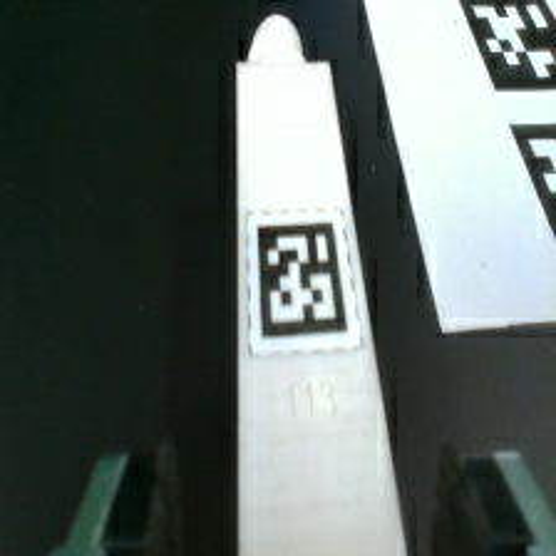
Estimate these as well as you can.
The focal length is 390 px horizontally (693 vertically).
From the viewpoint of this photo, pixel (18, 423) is 4 in away.
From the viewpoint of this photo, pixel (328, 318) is 4 in away.
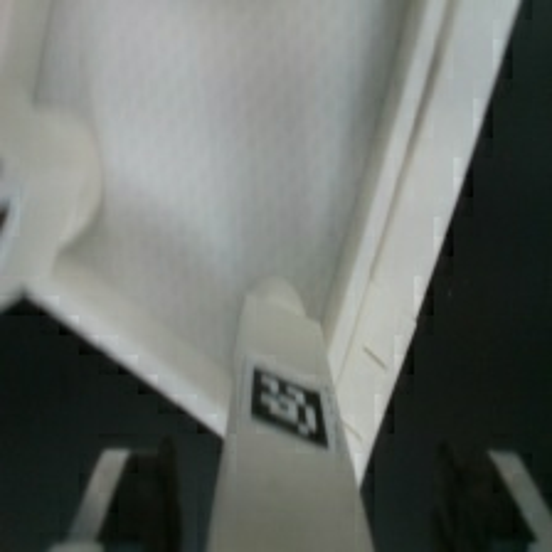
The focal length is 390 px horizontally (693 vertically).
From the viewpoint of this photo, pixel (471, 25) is 6 in away.
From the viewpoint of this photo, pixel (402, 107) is 6 in away.
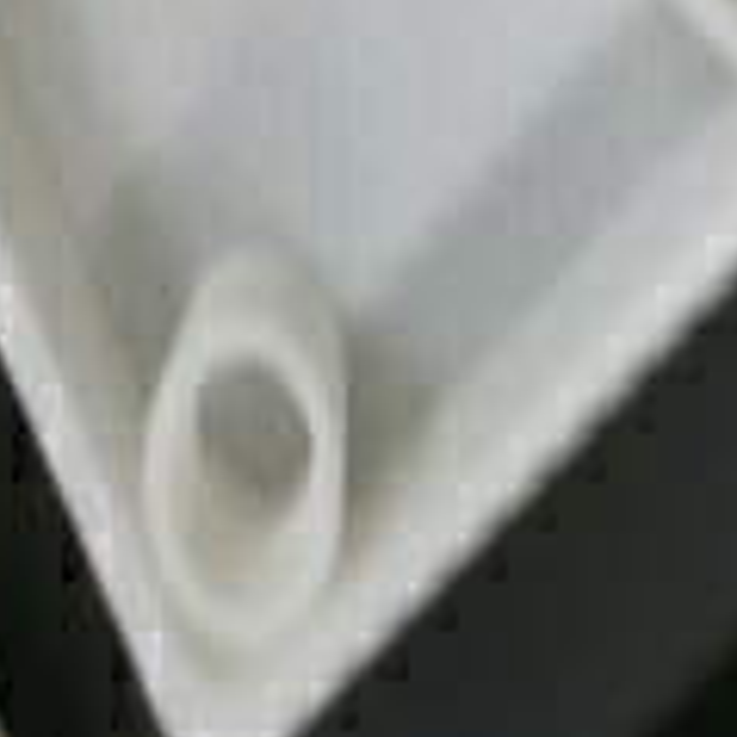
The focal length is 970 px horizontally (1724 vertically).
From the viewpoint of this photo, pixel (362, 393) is 8 in away.
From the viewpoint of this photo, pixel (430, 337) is 7 in away.
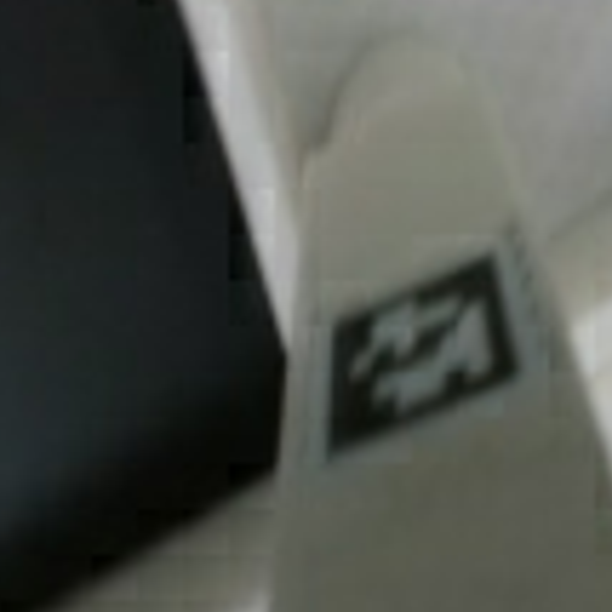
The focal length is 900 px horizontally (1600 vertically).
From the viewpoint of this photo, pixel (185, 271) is 7 in away.
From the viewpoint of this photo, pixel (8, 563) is 8 in away.
